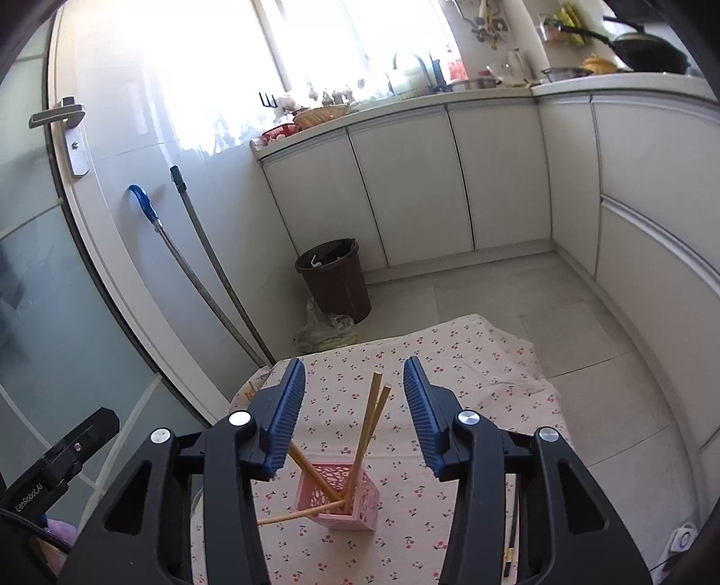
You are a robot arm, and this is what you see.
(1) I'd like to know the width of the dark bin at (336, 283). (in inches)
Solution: 8.4 inches
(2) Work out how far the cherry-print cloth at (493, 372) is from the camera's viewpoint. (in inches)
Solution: 16.6 inches
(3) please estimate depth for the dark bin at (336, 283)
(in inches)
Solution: 40.3 inches
